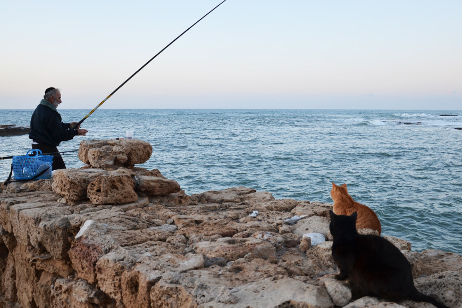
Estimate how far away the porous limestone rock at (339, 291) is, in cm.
223.4
